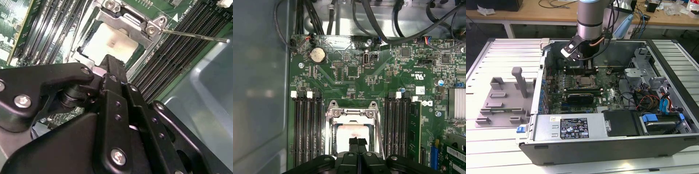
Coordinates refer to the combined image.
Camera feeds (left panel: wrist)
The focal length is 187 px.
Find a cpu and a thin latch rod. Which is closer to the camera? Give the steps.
Cpu: pixel (106, 42), depth ≈ 18.3 cm
Thin latch rod: pixel (193, 35), depth ≈ 13.7 cm
Compare the depths: 13.7 < 18.3
Answer: thin latch rod
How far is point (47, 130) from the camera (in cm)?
27.7
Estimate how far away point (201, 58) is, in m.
0.200
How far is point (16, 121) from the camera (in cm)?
6.5
